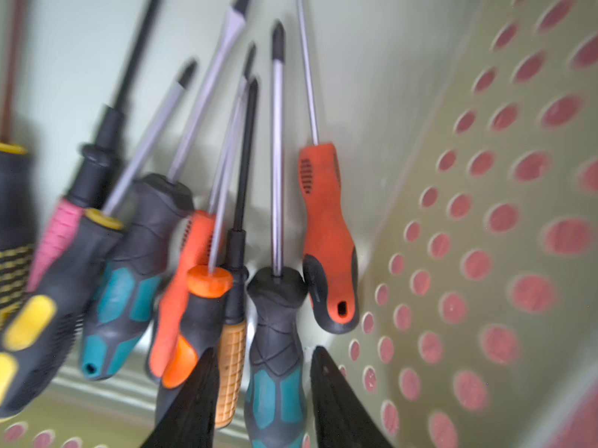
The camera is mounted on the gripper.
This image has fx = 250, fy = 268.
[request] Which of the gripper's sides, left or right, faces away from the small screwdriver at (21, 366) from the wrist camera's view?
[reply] right
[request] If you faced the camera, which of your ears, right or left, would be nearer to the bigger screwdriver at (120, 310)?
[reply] right
